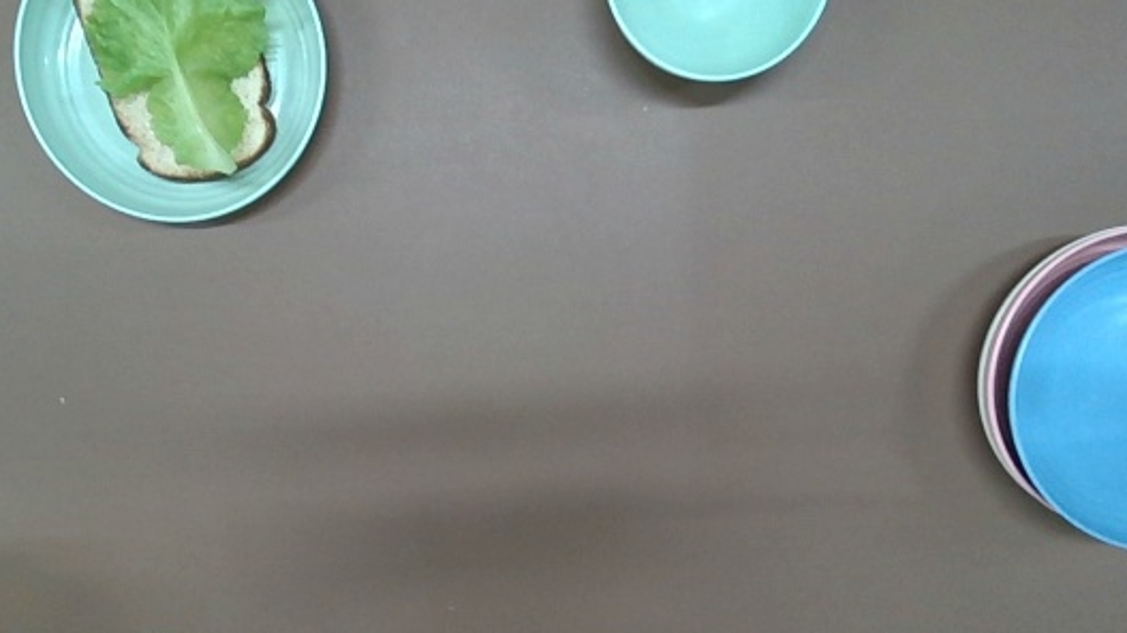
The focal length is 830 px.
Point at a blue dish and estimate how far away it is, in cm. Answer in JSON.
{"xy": [1093, 381], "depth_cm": 54.8}
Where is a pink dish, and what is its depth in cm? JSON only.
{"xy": [1074, 255], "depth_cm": 52.0}
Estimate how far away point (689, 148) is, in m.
0.54
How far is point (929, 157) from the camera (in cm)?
54.2
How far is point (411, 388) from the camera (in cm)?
56.7
